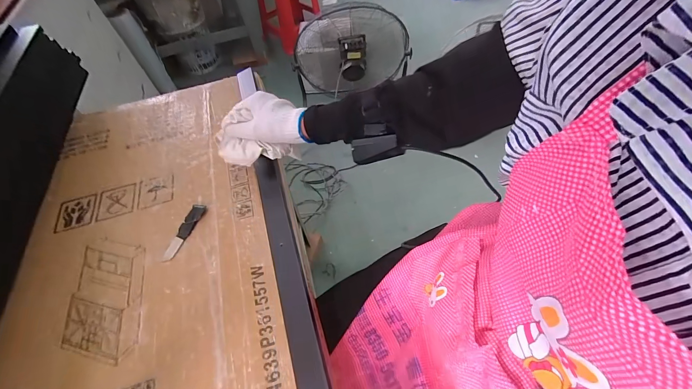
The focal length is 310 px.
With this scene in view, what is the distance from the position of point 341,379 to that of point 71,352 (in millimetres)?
351

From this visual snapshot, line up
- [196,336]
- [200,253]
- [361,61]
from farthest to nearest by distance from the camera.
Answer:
[361,61] → [200,253] → [196,336]

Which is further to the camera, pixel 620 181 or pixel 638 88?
pixel 620 181

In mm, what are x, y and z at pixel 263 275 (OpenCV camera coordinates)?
(-116, 114, 430)

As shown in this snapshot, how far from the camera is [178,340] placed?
1.290ft

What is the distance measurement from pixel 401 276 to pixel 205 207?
1.081 feet

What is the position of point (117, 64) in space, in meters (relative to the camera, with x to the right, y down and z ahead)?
(-0.977, -0.558, 1.317)

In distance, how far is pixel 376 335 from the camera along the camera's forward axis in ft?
1.47

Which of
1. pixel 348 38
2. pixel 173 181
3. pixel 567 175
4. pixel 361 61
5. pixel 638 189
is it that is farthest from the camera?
pixel 361 61

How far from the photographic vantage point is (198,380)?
0.37 meters

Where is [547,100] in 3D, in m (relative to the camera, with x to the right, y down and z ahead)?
(0.140, -0.066, 0.214)

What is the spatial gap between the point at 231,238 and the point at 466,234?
338 millimetres

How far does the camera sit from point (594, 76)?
17.7cm

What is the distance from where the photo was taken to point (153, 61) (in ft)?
5.23

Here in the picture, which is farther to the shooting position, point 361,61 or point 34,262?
point 361,61

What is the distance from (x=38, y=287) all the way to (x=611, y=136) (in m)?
0.67

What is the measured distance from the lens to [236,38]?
6.085 feet

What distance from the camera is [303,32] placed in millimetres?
1342

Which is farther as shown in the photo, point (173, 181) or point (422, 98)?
point (173, 181)

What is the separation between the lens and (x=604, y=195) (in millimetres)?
163

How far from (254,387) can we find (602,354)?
33.8cm

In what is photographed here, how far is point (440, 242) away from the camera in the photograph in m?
0.43

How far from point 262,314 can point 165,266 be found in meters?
0.17
